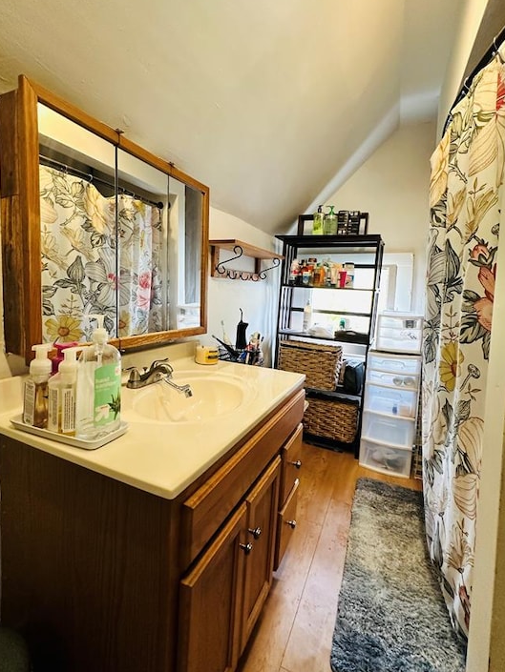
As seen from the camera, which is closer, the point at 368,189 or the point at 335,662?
the point at 335,662

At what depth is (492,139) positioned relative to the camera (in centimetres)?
93

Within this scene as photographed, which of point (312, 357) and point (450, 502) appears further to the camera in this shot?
point (312, 357)

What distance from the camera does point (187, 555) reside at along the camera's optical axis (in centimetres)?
64

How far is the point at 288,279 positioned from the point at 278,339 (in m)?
0.51

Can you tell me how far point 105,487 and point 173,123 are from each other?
118 centimetres

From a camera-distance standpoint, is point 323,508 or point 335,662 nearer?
point 335,662

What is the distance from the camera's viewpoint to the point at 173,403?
3.74 ft

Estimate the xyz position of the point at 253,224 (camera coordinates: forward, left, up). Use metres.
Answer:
(2.15, 0.00, 0.79)

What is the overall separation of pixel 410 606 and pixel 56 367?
5.14ft

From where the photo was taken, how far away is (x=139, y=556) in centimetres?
63

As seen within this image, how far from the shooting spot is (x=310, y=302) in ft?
8.99

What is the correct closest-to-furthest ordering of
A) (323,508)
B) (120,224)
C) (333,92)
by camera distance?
(120,224)
(333,92)
(323,508)

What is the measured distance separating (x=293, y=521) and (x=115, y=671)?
84 centimetres

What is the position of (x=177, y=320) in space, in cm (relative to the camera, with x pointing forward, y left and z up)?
(137, 34, 7)

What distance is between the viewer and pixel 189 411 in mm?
1166

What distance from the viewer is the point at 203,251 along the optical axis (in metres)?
1.49

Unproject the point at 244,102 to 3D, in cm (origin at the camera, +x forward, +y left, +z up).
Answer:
(122, 3, 96)

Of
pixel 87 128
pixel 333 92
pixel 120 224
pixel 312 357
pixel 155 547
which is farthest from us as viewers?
pixel 312 357

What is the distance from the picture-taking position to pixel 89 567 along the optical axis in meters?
0.69

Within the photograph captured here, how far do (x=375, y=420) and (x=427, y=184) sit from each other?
1.87 m

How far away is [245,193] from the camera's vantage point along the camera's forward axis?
5.77ft

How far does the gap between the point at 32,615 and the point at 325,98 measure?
224 centimetres
